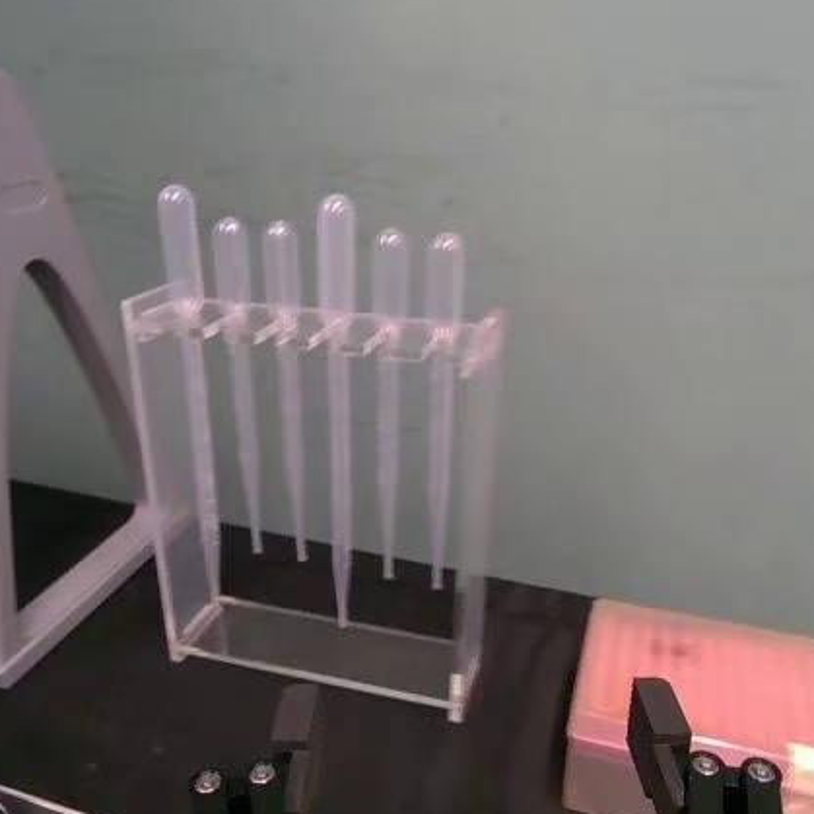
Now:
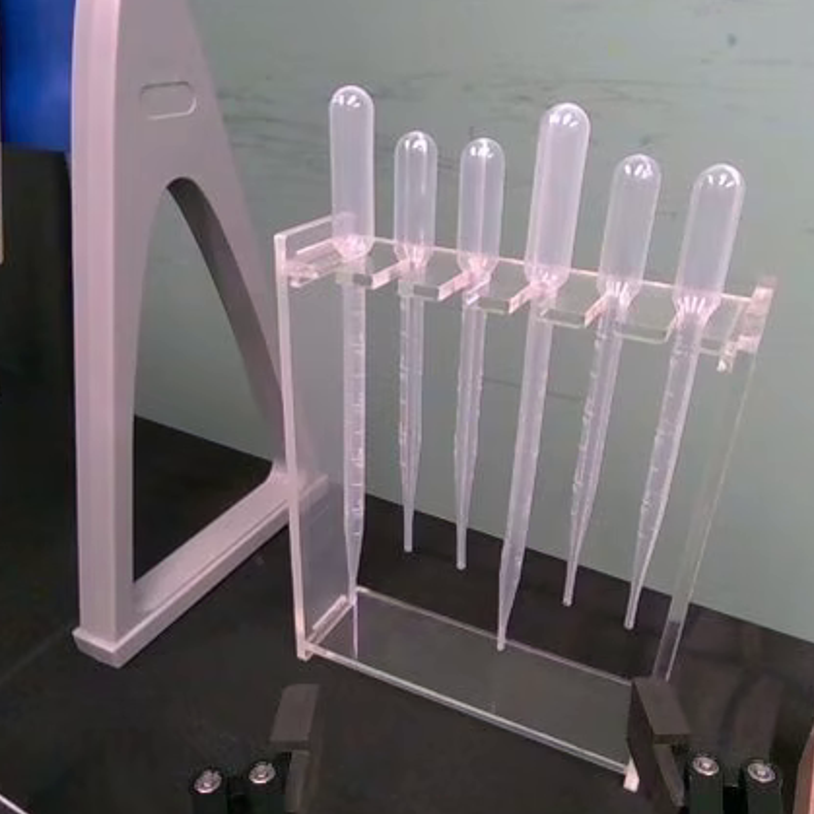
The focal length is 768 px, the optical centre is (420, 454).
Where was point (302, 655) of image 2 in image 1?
[175, 657]
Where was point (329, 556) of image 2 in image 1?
[191, 572]
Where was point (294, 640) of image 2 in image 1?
[166, 645]
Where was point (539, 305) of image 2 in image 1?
[334, 342]
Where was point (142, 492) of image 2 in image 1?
[13, 543]
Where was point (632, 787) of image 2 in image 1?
[456, 719]
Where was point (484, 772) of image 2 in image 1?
[336, 725]
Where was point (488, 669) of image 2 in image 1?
[336, 646]
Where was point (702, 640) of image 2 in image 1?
[513, 605]
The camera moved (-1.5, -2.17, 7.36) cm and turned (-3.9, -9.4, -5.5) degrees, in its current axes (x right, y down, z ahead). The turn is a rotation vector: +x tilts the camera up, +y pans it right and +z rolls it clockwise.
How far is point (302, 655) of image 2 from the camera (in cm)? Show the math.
Match in image 1: (175, 657)
Lens distortion: small
Corrected for the turn = (175, 657) rotated by (3.9, 9.4, 5.5) degrees = (296, 578)
Parallax in y = 578 − 655 = -77 px
Pixels from centre = 578 − 454 = 124 px
Depth = (focal length × move down − pixels from centre × move ahead) / parallax = (768 × (-2.17) − 124 × 7.36) / (-77) = (-1666.56 − 912.64) / (-77) = -2579.2 / (-77) = 33.5 cm
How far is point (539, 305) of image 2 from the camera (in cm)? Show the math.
Match in image 1: (334, 342)
Lens distortion: small
Corrected for the turn = (334, 342) rotated by (3.9, 9.4, 5.5) degrees = (474, 287)
Parallax in x = 474 − 539 = -65 px
Pixels from centre = 474 − 420 = 54 px
Depth = (focal length × move right − pixels from centre × move ahead) / parallax = (768 × (-1.5) − 54 × 7.36) / (-65) = (-1152 − 397.44) / (-65) = -1549.44 / (-65) = 23.8 cm
